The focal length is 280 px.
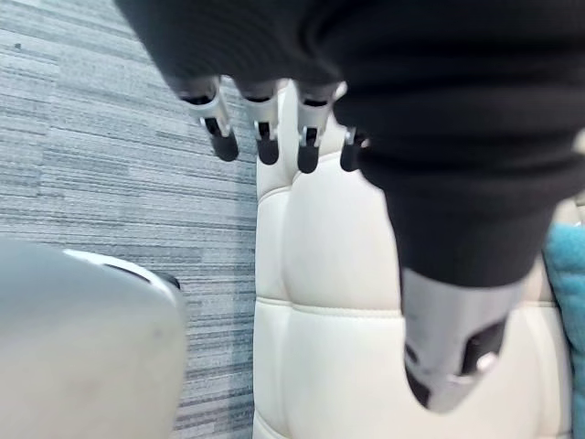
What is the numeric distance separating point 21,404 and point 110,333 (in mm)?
37

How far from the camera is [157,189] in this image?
563 millimetres

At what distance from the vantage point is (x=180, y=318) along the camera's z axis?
6.79 inches

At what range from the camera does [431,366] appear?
0.074 m

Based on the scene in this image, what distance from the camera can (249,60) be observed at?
6.2 centimetres

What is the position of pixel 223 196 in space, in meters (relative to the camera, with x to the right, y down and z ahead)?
(-0.171, -0.073, 0.620)

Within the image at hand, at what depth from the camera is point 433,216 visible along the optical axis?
51mm

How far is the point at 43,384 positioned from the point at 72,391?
0.038 ft

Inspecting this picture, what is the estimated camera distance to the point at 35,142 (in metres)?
0.488

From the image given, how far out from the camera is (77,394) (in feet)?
0.378

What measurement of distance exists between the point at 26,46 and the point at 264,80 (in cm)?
73.8

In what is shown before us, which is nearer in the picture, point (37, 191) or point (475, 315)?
point (475, 315)

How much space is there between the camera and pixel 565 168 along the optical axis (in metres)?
0.043

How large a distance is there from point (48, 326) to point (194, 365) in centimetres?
48.6

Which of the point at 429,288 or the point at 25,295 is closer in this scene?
the point at 429,288

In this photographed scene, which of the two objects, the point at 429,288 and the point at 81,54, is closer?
the point at 429,288

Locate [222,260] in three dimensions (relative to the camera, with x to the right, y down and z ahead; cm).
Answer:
(-16.5, 6.8, 59.1)

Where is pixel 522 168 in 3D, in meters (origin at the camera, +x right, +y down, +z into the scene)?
(0.032, -0.009, 0.040)

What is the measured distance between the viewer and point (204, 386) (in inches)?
21.08

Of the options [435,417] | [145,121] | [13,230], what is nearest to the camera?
[435,417]

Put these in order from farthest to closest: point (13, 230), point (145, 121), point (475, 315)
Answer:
1. point (145, 121)
2. point (13, 230)
3. point (475, 315)

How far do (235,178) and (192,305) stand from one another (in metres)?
0.290

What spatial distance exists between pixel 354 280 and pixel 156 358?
0.668 ft
